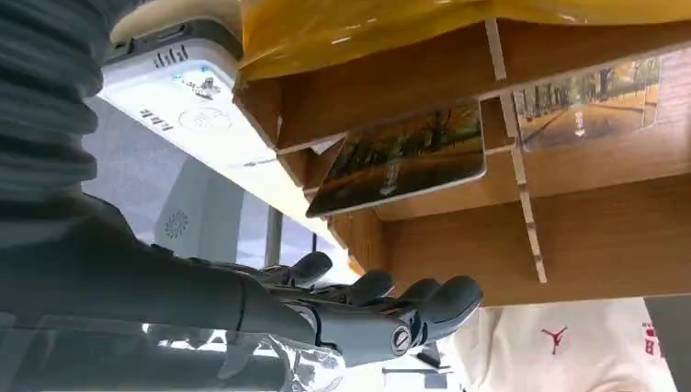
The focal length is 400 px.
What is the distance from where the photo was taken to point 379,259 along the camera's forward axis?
0.26 meters

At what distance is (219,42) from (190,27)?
0.01 metres

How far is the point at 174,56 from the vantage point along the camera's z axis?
0.20m

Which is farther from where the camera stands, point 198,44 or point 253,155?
point 253,155

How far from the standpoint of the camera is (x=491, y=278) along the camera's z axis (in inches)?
9.26

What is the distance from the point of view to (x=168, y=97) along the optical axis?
0.755 feet

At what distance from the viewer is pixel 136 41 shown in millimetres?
209

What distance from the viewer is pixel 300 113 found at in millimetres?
178

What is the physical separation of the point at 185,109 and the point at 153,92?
0.78 inches

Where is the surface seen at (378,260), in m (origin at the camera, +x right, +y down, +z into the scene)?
(0.022, 0.042, 0.260)

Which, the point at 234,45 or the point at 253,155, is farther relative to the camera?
the point at 253,155

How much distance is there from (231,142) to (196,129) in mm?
25

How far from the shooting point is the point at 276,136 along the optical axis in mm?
176

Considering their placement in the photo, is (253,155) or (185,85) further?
(253,155)

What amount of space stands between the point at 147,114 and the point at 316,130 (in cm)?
13.4

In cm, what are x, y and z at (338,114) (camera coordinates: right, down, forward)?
(-0.3, -3.4, 16.7)

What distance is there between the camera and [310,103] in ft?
0.59

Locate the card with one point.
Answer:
(402, 156)
